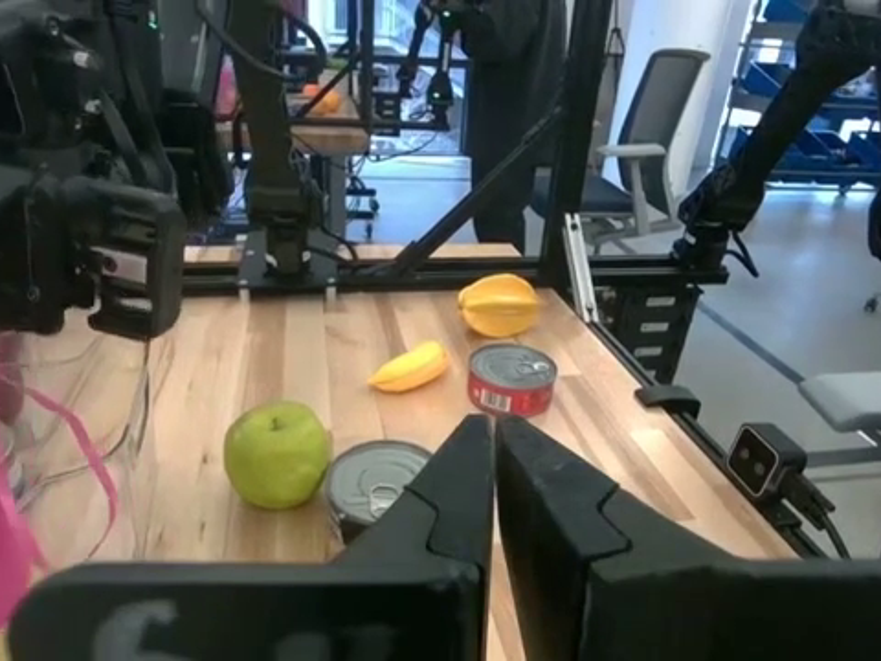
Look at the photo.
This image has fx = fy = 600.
Input: Using the wrist camera's axes, express the position of the can at (511, 368) relative to the banana at (417, 366) as left/right, up/down and forward/back distances. In centimeters, please. Use signs: + is left and down and forward.
Output: [-8.9, +0.1, -0.9]
Input: If the banana were picked up and set down at the green apple, which way would it have moved across the image: left or right?
Output: left
Input: is the green apple less than 5.3 cm across
Output: no
